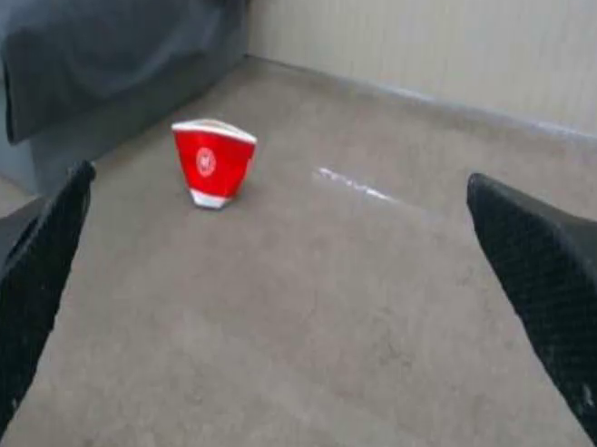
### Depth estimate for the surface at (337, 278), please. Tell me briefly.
Looking through the camera, the surface at (337, 278) is about 674 millimetres away.

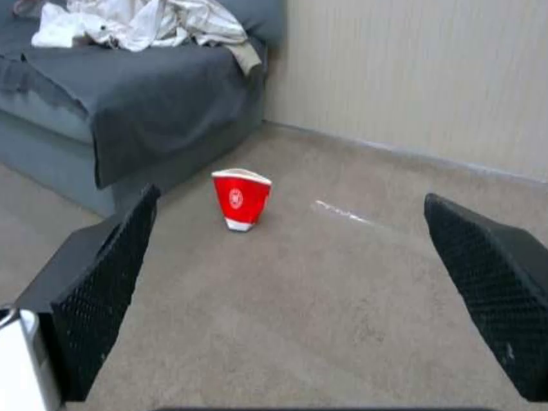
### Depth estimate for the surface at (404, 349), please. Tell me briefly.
Looking through the camera, the surface at (404, 349) is about 540 millimetres away.

